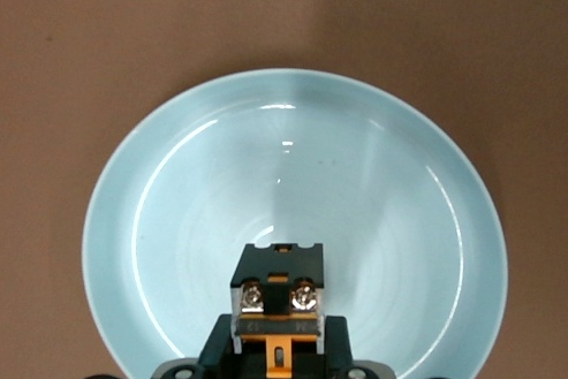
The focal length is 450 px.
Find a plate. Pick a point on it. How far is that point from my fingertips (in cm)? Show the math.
Where the fingertips would meet: pixel (280, 357), depth ≈ 16.4 cm
Plate: pixel (263, 157), depth ≈ 19.5 cm
Forward = object depth - fingertip depth = 19.5 - 16.4 = 3.1 cm
Right of the fingertips ≈ -1.0 cm
Down from the fingertips ≈ -7.6 cm
Straight-line distance = sqrt(forward^2 + right^2 + down^2) = sqrt(3.1^2 + (-1.0)^2 + (-7.6)^2) = 8.3 cm
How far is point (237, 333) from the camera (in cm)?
12.7
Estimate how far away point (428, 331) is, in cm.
21.0
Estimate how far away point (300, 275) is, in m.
0.135
